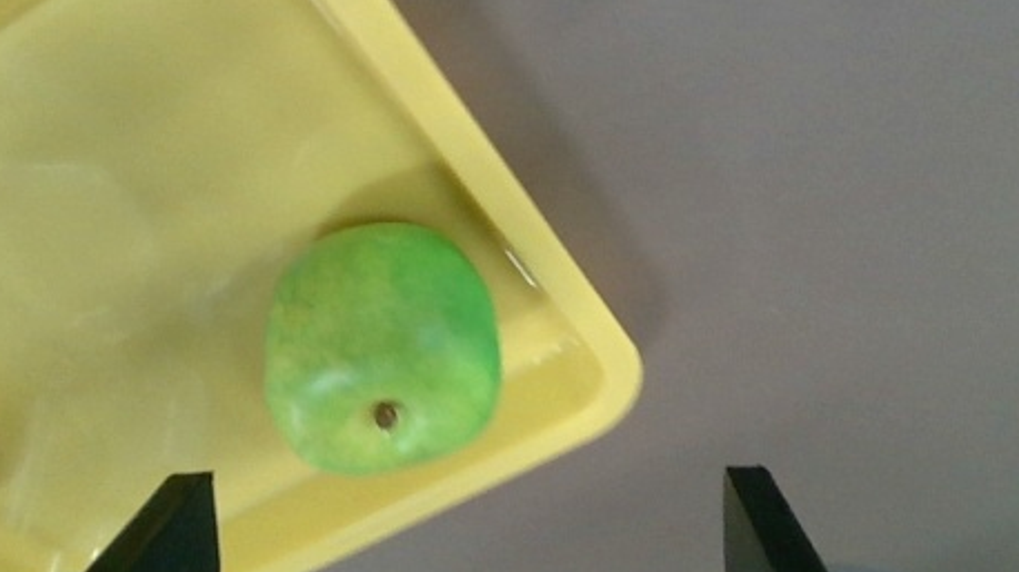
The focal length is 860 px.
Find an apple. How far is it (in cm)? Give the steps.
Location: (381, 348)
Endpoints: (383, 223), (383, 472)
Span in pixels = 472 - 223 = 249 px
Physical span ≈ 8.0 cm
Distance from the camera = focal length * physical span / span in pixels = 860 * 8.0 / 249 = 27.6 cm
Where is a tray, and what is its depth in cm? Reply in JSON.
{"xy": [78, 145], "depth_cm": 27.5}
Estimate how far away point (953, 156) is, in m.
0.326
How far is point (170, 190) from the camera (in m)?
0.289
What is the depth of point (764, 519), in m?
0.129
